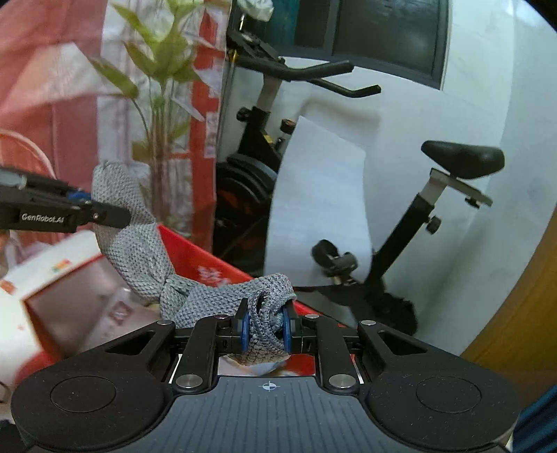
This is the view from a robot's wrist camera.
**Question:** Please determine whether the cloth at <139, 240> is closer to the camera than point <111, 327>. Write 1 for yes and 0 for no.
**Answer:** 1

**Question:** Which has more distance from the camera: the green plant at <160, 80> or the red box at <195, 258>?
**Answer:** the green plant

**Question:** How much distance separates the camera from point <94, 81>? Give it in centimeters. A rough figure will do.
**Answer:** approx. 38 cm

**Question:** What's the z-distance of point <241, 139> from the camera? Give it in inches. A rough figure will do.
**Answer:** approx. 34 in

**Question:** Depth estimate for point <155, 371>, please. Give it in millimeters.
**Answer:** approx. 63 mm

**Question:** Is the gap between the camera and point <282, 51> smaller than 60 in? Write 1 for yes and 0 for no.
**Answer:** 1

